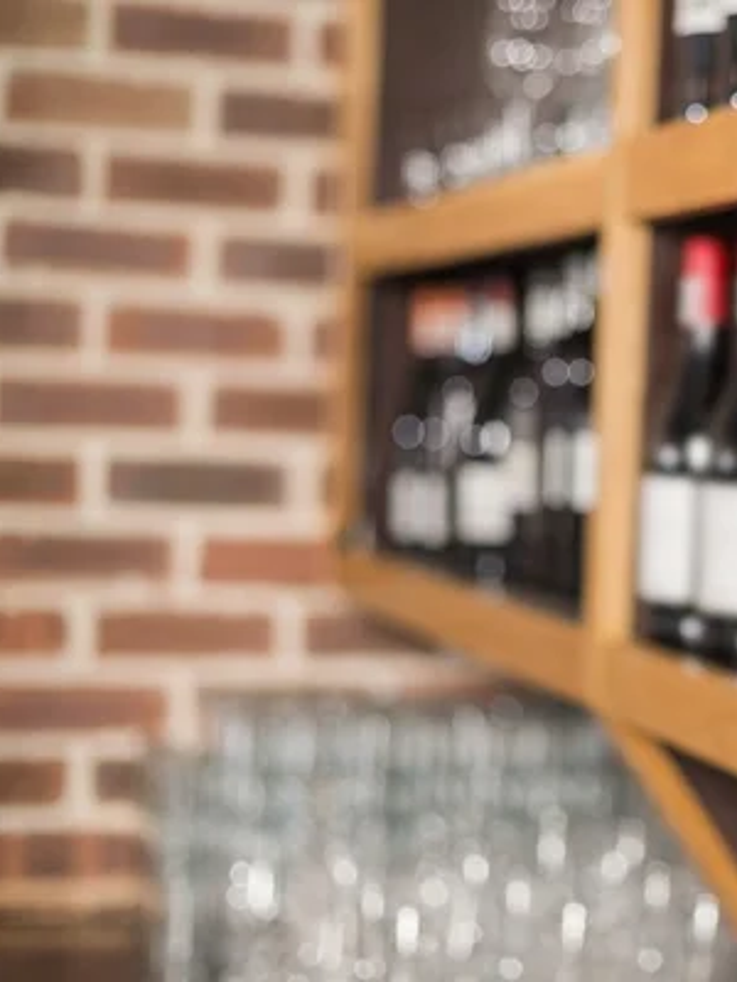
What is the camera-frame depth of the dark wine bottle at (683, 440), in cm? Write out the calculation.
Opposite edges: (711, 235), (652, 639)
Physical size across the line of sight: about 28.2 cm
Size in pixels = sqrt((711 - 652)^2 + (639 - 235)^2) = 408 px
Focal length: about 3200 px
Distance from the camera = focal length * physical size / size in pixels = 3200 * 28.2 / 408 = 221.2 cm
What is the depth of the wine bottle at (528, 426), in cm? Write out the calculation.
Opposite edges: (541, 263), (514, 585)
Physical size across the line of sight: about 27.3 cm
Size in pixels = sqrt((541 - 514)^2 + (585 - 263)^2) = 323 px
Distance from the camera = focal length * physical size / size in pixels = 3200 * 27.3 / 323 = 270.5 cm
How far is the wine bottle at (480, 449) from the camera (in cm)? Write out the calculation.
Opposite edges: (491, 276), (479, 582)
Physical size across the line of sight: about 27.2 cm
Size in pixels = sqrt((491 - 479)^2 + (582 - 276)^2) = 306 px
Distance from the camera = focal length * physical size / size in pixels = 3200 * 27.2 / 306 = 284.4 cm
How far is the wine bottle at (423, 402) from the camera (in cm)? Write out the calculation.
Opposite edges: (437, 283), (412, 553)
Physical size across the line of sight: about 24.8 cm
Size in pixels = sqrt((437 - 412)^2 + (553 - 283)^2) = 271 px
Distance from the camera = focal length * physical size / size in pixels = 3200 * 24.8 / 271 = 292.8 cm
